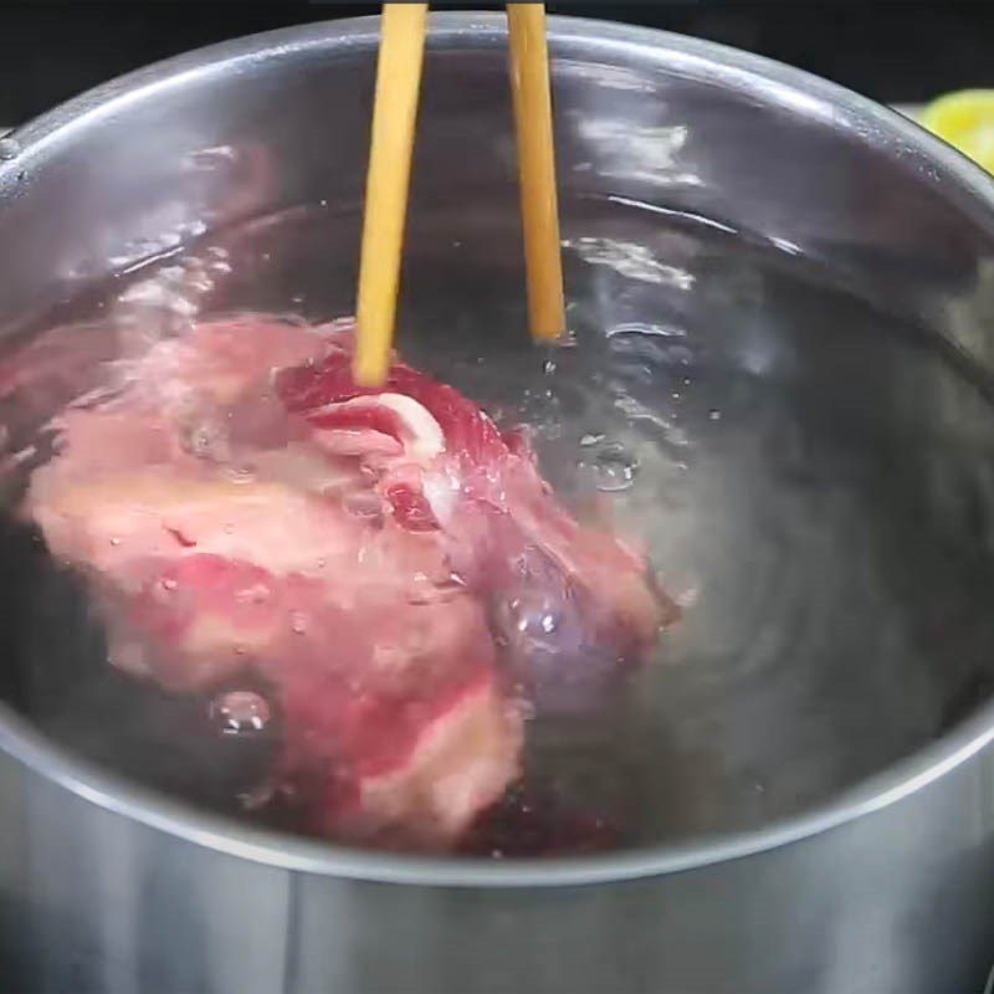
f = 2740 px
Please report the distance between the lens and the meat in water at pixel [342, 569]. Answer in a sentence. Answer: The camera is separated from the meat in water at pixel [342, 569] by 595 millimetres.
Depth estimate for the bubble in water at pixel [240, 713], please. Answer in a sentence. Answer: The distance from the camera to the bubble in water at pixel [240, 713] is 569 millimetres.
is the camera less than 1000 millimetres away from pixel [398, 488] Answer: Yes.
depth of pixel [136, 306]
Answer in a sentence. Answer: In this image, the depth of pixel [136, 306] is roughly 679 millimetres.
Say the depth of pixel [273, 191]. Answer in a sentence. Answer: Pixel [273, 191] has a depth from the camera of 702 millimetres.
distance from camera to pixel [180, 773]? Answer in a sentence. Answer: Pixel [180, 773] appears at a camera distance of 556 millimetres.
